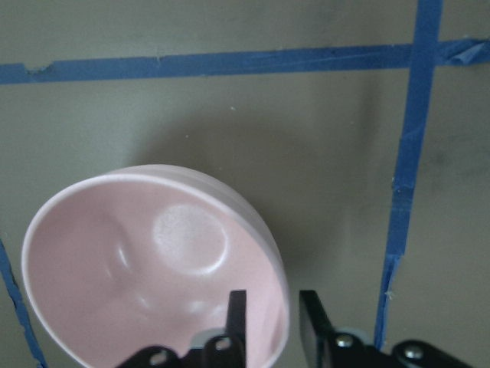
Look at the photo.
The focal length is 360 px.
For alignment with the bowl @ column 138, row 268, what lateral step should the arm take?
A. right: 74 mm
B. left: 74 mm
B
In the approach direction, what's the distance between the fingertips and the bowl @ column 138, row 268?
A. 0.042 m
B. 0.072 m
A
